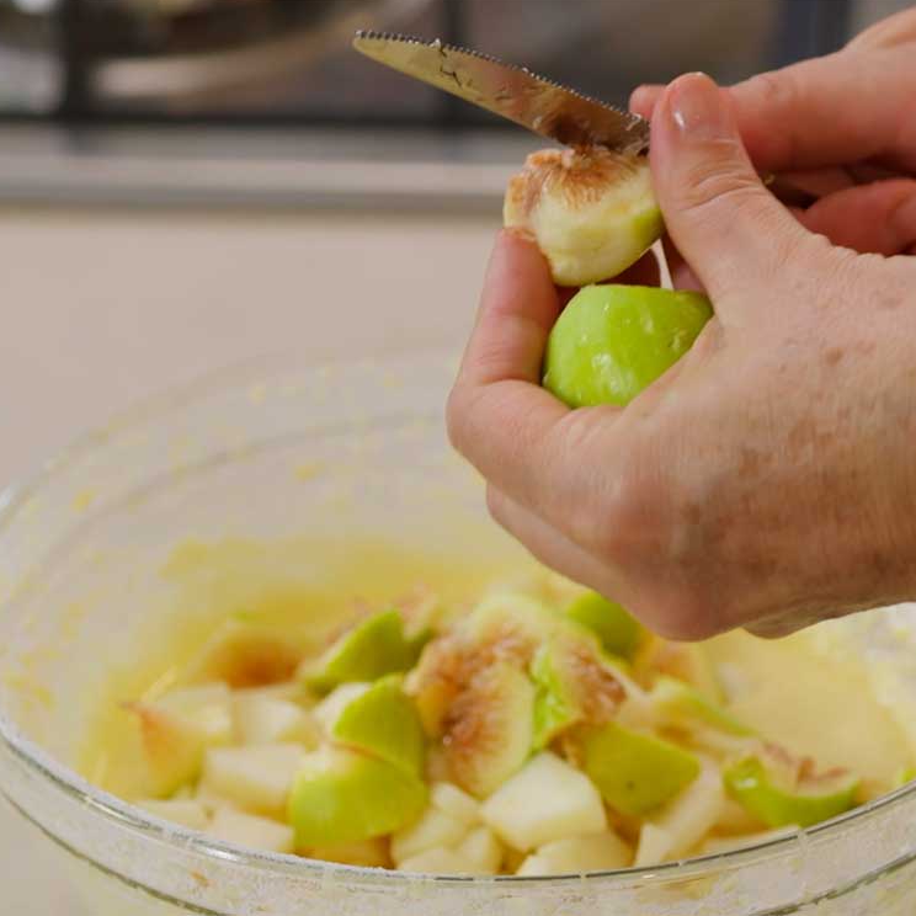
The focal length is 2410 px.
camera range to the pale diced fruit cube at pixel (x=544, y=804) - 53 centimeters
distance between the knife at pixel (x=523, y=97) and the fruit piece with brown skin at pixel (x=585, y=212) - 3 centimeters
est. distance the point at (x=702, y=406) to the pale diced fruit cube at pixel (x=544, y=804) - 13 centimeters
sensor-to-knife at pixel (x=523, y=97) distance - 49 centimeters
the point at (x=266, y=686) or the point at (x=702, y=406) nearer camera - The point at (x=702, y=406)
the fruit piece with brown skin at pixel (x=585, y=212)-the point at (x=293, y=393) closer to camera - The fruit piece with brown skin at pixel (x=585, y=212)
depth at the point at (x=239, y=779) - 55 centimeters
